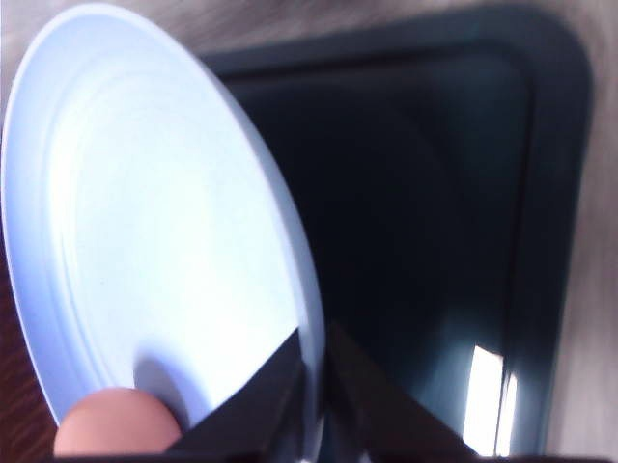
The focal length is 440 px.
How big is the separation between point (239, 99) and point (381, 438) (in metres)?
0.137

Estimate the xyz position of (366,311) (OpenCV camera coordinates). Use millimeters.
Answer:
(16, 27, 146)

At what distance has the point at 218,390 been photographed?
0.526 ft

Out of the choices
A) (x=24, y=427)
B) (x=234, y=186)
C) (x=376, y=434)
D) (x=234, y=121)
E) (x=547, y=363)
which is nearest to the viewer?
(x=376, y=434)

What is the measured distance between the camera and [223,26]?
175 millimetres

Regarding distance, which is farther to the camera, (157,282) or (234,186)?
(157,282)

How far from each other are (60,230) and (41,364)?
0.067 m

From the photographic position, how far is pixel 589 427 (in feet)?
0.372

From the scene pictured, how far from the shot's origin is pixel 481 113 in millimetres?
119

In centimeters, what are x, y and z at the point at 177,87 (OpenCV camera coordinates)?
(-4.3, -4.4, 13.6)

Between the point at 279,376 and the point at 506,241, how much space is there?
0.071 metres

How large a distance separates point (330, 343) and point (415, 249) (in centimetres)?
4.4

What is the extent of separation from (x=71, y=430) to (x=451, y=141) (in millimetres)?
165

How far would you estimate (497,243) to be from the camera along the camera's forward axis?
0.393 ft

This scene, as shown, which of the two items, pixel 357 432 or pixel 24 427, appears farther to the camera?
pixel 24 427

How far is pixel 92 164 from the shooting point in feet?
0.609

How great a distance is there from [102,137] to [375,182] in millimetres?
111

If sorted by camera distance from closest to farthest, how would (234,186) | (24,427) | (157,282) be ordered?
(234,186)
(157,282)
(24,427)

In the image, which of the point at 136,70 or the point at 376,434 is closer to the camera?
the point at 376,434

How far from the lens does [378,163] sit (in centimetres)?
13.9

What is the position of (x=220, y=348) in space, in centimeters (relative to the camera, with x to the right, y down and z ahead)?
(-3.4, 4.2, 15.5)

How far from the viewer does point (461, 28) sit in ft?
0.389

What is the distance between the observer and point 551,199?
0.363ft
